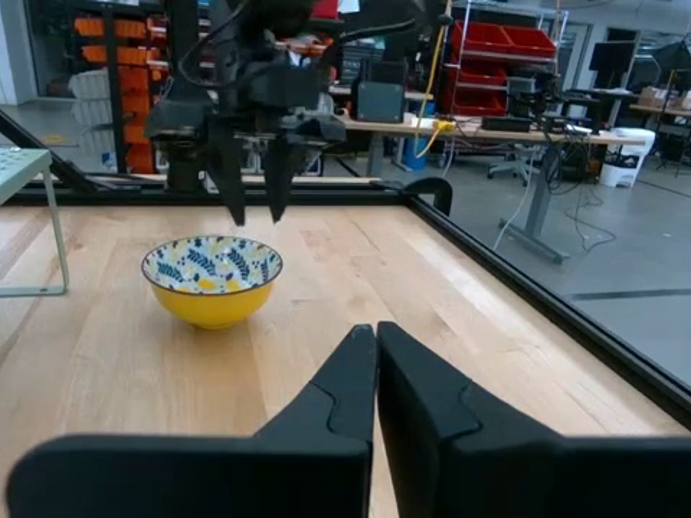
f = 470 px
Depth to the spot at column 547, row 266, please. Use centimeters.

roughly 287.7 cm

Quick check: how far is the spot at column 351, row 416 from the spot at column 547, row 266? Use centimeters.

roughly 306.8 cm

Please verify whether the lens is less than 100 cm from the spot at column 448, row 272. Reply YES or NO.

YES

